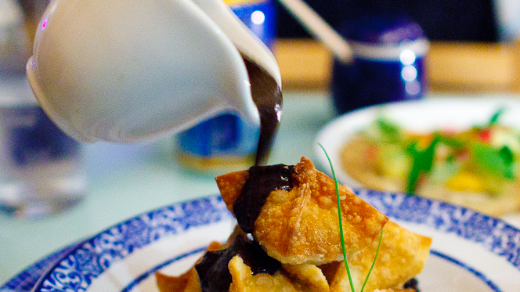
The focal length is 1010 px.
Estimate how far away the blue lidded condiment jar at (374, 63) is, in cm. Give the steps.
Edge pixels: (379, 14), (379, 103)
Real size ≈ 6.4 cm
Apparent size = 103 - 14 = 89 px
Distance from the camera = focal length * real size / apparent size = 1010 * 6.4 / 89 = 72.6 cm
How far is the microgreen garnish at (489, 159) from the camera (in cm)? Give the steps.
Edge pixels: (471, 158), (515, 158)
Real size ≈ 2.5 cm
Apparent size = 515 - 471 = 44 px
Distance from the camera = focal length * real size / apparent size = 1010 * 2.5 / 44 = 57.4 cm
